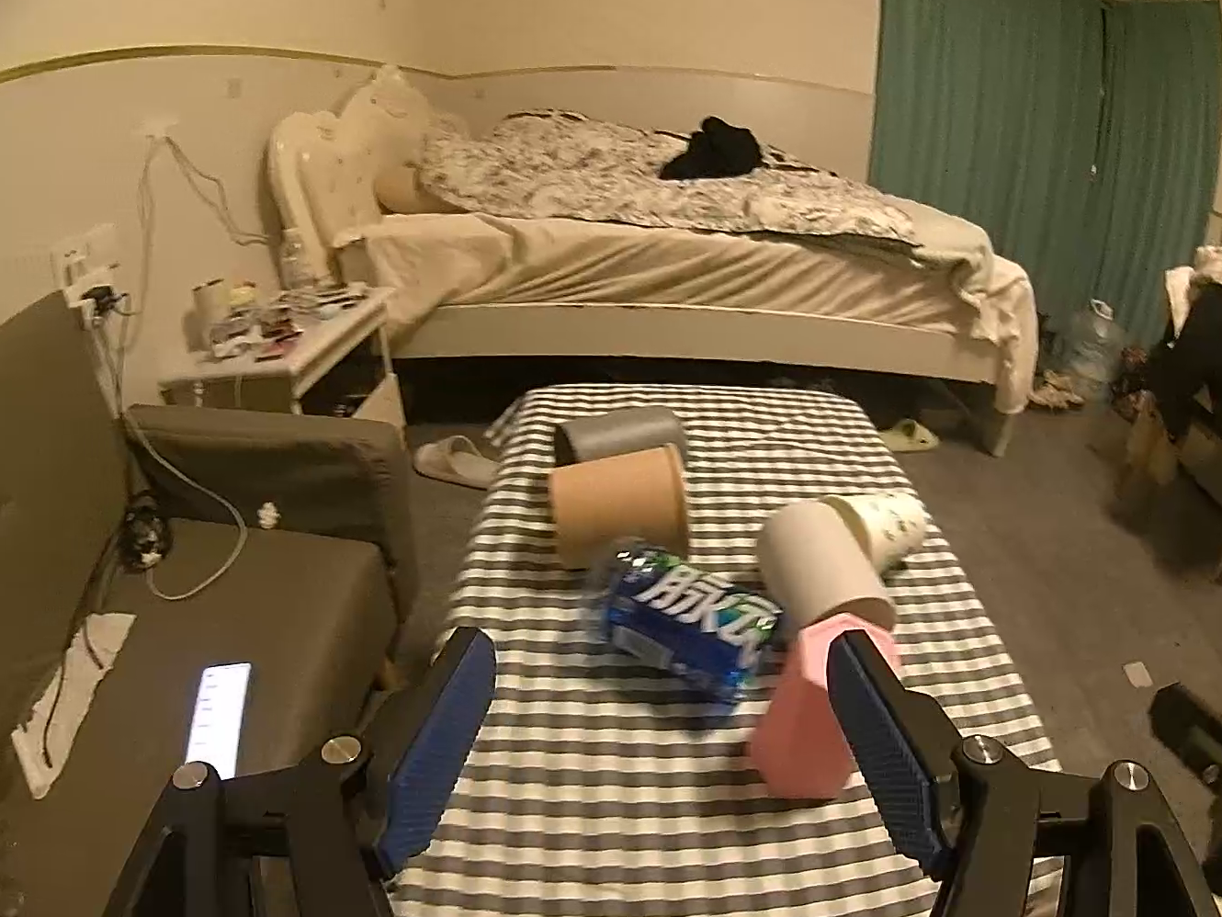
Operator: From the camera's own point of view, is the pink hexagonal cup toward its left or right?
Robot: right
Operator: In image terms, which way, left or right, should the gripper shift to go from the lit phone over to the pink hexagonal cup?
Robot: right
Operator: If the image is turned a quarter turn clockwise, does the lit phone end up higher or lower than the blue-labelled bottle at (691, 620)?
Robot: higher
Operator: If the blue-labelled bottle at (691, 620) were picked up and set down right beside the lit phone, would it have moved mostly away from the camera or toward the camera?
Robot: away from the camera
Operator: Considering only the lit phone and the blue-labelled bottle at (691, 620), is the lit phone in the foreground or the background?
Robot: the background
